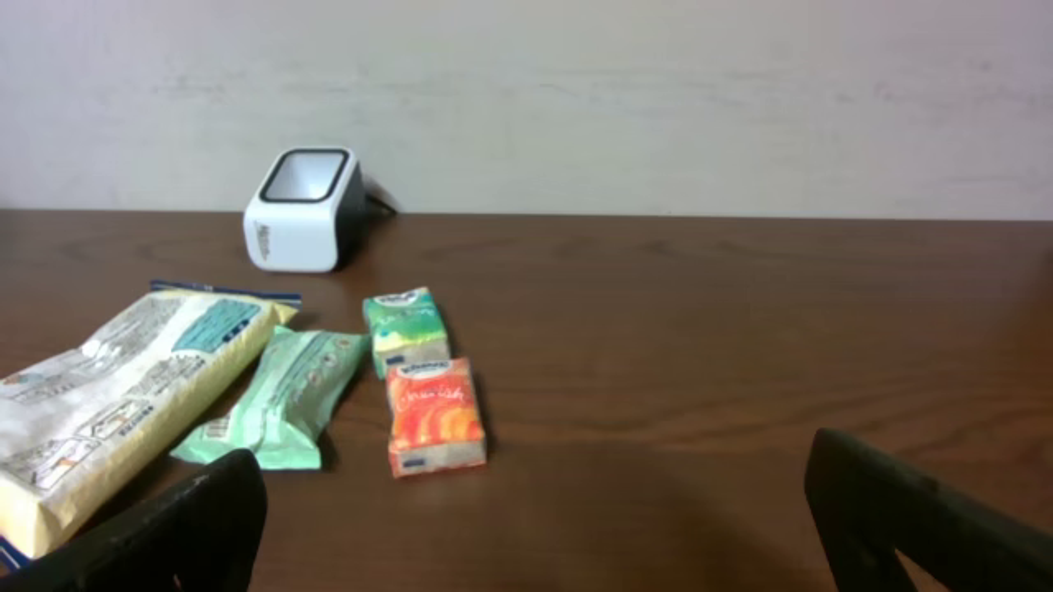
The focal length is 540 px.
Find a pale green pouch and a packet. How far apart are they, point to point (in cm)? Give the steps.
Pale green pouch: pixel (272, 425), depth ≈ 29.1 cm
Packet: pixel (436, 443), depth ≈ 28.7 cm
Gap across the image ≈ 9.1 cm
Depth gap = 29.1 - 28.7 = 0.4 cm
Total distance = √(gap across the image² + depth gap²) = √(9.1² + 0.4²) = 9.1 cm
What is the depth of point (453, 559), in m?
0.256
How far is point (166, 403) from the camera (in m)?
0.303
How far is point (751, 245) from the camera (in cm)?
53.9
